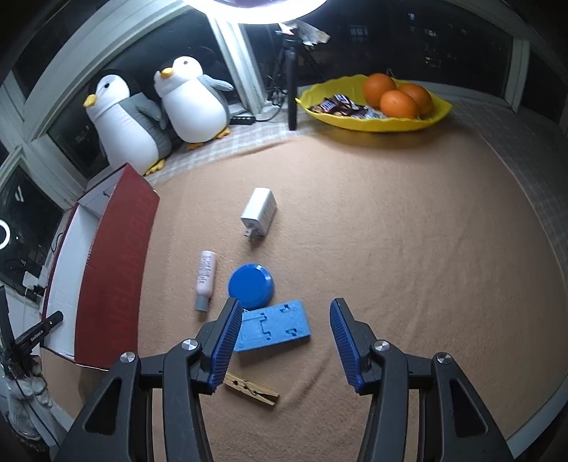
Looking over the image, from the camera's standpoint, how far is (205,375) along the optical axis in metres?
0.065

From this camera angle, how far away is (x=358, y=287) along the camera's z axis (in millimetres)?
216

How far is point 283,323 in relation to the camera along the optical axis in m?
0.202

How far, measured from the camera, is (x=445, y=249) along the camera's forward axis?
209 millimetres

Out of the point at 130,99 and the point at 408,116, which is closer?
the point at 408,116

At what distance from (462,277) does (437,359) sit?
0.191 m

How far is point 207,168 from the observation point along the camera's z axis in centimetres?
37.1

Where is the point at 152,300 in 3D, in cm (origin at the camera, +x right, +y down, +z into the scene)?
(-18.8, 7.6, 26.2)

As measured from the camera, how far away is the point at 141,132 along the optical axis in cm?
35.7

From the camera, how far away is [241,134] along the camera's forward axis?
408mm

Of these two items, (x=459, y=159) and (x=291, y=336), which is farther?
(x=459, y=159)

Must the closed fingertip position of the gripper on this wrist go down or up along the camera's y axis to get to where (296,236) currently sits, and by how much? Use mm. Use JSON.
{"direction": "up", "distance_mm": 49}

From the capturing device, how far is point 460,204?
0.750 feet

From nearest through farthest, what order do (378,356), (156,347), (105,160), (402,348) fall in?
1. (378,356)
2. (402,348)
3. (156,347)
4. (105,160)

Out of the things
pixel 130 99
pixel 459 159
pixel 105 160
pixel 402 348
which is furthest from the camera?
pixel 105 160

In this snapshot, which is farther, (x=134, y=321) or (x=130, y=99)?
(x=130, y=99)

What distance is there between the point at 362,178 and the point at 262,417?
0.316 meters

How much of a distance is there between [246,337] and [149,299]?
0.562ft

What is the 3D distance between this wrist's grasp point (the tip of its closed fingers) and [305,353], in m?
0.097

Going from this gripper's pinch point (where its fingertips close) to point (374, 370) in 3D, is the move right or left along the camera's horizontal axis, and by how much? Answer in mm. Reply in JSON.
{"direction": "right", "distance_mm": 32}

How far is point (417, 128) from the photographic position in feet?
0.914

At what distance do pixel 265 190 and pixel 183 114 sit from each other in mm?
278

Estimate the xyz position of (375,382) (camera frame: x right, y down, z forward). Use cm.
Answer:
(3.2, 4.8, 6.2)

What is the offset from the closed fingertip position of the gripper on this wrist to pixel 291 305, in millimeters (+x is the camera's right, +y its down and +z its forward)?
(5, 22, 82)

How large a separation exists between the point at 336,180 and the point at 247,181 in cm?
13.5

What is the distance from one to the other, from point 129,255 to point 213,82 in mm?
360

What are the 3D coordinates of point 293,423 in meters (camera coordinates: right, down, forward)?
(0.008, 0.171, 0.162)
